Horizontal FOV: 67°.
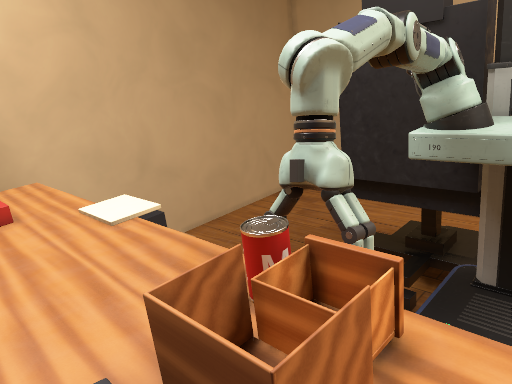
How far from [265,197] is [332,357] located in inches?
127.06

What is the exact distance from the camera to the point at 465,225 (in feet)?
8.135

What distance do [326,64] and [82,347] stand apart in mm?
482

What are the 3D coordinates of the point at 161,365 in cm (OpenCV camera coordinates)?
(-9.0, 16.5, 36.7)

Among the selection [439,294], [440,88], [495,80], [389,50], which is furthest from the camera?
[439,294]

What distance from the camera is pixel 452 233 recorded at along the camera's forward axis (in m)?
1.859

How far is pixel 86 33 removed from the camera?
2.247m

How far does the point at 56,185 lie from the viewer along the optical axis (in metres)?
2.235

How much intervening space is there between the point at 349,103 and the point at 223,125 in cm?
157.7

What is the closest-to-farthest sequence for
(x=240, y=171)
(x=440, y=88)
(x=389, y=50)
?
(x=389, y=50), (x=440, y=88), (x=240, y=171)

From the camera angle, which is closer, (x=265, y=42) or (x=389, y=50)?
(x=389, y=50)

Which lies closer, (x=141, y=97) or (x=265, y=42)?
(x=141, y=97)

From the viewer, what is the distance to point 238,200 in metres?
3.287

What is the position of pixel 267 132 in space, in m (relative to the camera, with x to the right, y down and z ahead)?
(0.102, -0.530, 3.435)

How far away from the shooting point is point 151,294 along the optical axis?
35.4cm

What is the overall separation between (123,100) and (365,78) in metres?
1.574

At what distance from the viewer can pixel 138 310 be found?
561 mm

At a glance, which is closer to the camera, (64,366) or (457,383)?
(457,383)

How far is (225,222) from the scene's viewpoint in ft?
9.925

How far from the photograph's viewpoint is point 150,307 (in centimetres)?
34.5

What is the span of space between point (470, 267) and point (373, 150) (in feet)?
1.955

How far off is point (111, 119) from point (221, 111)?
903 millimetres

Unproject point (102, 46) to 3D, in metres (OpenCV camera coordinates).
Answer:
(-0.924, -0.876, 2.321)
